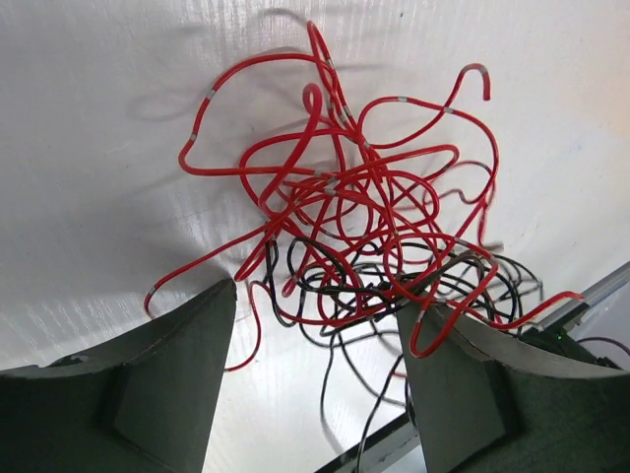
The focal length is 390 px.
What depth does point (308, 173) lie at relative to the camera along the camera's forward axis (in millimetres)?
133

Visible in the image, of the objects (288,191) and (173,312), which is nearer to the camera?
(173,312)

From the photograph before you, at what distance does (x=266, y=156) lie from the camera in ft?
0.40

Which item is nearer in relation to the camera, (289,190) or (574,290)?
(289,190)

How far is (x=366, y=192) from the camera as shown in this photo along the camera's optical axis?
0.491ft

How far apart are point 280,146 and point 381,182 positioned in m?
0.05

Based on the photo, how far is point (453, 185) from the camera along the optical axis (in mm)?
191

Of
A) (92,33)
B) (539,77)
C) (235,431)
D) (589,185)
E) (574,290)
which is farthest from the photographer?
(574,290)

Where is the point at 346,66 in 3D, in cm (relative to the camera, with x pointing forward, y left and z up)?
(11.7, -0.9, 5.3)

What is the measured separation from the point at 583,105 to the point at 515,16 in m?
0.10

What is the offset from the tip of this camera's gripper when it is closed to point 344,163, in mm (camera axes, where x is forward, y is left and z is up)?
(-11, -11, 45)

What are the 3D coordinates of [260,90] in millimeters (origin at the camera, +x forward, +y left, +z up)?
(107, 16, 42)

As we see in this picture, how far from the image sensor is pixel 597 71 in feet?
0.66

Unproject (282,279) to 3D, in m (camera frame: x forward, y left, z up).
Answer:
(0.159, 0.015, -0.015)

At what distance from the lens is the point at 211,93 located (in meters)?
0.10

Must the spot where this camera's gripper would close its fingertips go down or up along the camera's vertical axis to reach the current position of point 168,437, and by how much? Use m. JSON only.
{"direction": "down", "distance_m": 0.025}

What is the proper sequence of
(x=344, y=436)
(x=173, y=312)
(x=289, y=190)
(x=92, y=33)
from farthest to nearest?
(x=344, y=436) → (x=289, y=190) → (x=173, y=312) → (x=92, y=33)

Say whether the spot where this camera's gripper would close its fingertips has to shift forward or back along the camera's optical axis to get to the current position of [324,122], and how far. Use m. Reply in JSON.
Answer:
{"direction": "back", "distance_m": 0.025}

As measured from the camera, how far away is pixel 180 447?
0.300 feet

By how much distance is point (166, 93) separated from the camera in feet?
0.31

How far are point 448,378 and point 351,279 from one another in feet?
0.23

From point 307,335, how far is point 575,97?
0.19 m

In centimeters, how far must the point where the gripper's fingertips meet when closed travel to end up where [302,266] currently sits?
1.0

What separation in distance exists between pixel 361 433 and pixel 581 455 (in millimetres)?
359

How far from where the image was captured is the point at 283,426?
25.9 centimetres

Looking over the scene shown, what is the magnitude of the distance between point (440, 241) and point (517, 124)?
6.9cm

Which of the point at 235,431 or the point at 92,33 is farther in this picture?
the point at 235,431
